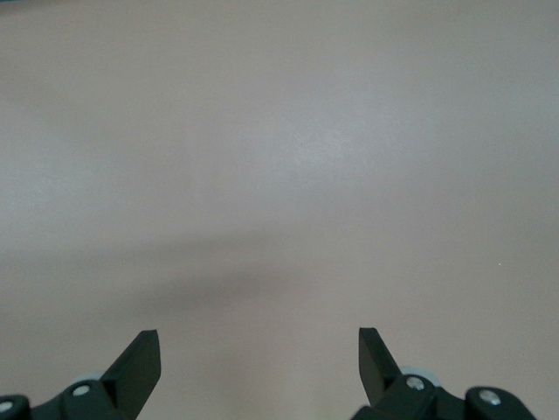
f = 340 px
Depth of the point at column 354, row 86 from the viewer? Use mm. 623
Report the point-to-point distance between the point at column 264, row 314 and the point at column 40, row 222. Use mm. 458
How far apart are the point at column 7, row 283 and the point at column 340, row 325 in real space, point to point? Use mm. 643
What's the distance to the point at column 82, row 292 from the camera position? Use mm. 643
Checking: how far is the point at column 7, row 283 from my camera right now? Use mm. 638
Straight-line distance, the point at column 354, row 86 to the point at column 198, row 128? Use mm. 299
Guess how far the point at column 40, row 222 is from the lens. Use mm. 632
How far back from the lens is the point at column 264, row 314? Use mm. 655
